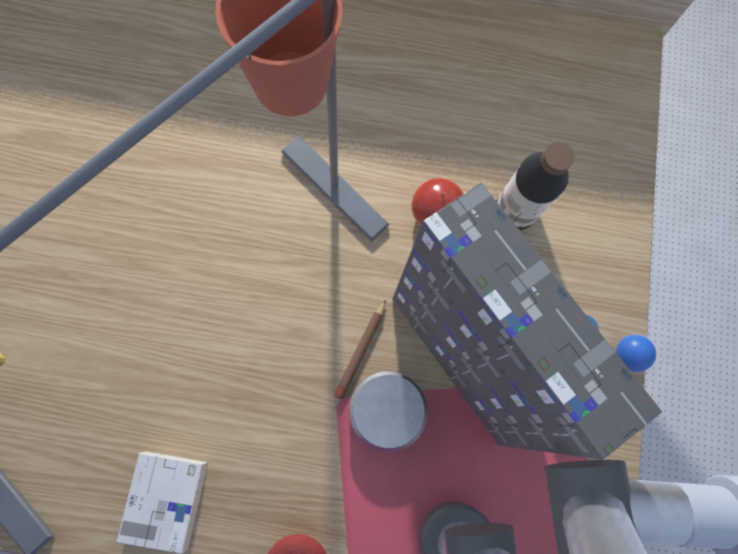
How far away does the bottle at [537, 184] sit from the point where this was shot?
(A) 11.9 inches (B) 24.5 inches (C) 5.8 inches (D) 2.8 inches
(B)
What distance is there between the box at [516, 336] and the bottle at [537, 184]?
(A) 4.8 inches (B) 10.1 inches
(B)
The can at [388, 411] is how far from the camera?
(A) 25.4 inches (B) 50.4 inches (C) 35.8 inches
(A)
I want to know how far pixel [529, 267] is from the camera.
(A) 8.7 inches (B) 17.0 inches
(B)
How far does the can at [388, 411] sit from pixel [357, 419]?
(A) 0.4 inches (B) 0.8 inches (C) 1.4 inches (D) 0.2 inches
(C)
